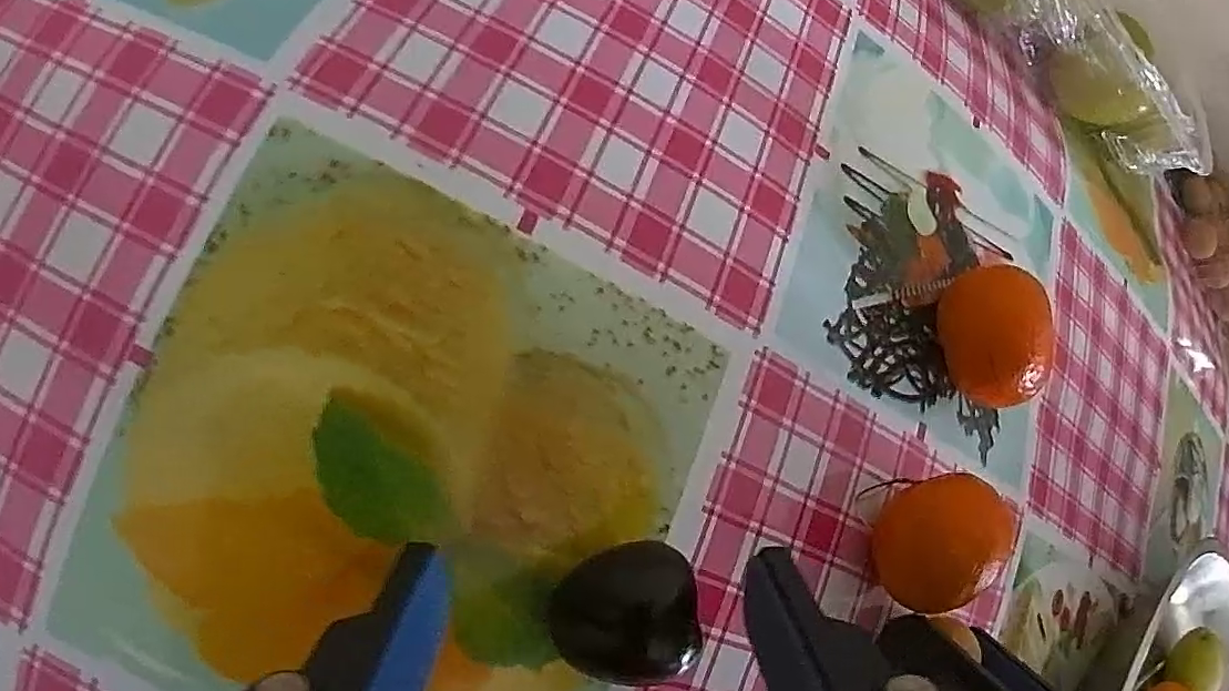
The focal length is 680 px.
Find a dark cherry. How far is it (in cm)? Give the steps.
Location: (624, 611)
Endpoints: (548, 624), (696, 605)
Size in the image = √((696 - 548)² + (624 - 605)²) = 149 px
True size ≈ 2.8 cm
Distance from the camera = focal length × true size / size in the image = 680 × 2.8 / 149 = 12.8 cm
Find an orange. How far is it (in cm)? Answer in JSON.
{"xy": [994, 315], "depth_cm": 15.6}
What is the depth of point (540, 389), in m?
0.137
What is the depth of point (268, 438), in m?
0.116
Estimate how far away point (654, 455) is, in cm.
14.5
